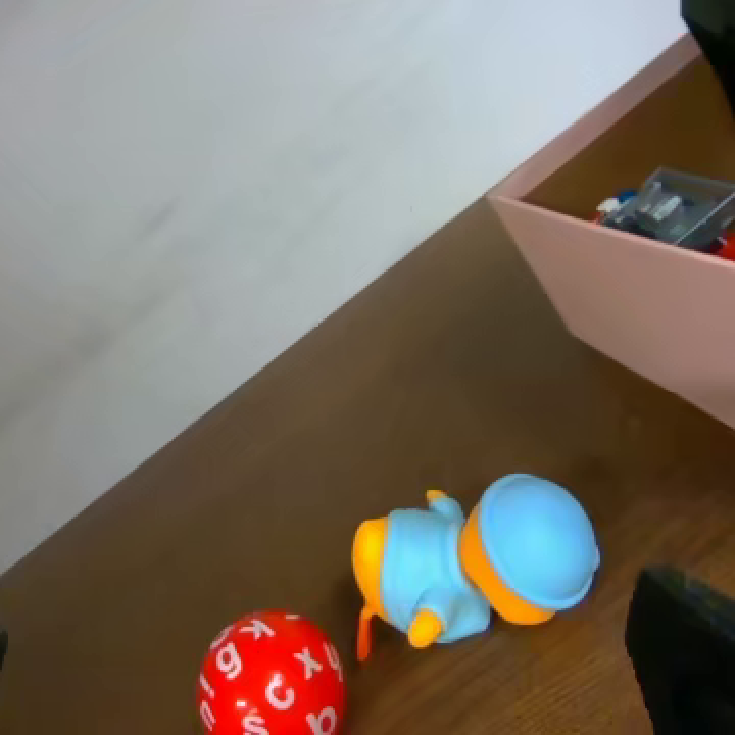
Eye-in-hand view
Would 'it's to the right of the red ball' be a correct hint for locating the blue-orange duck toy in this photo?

yes

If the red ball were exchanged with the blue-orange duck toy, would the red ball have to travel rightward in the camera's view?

yes

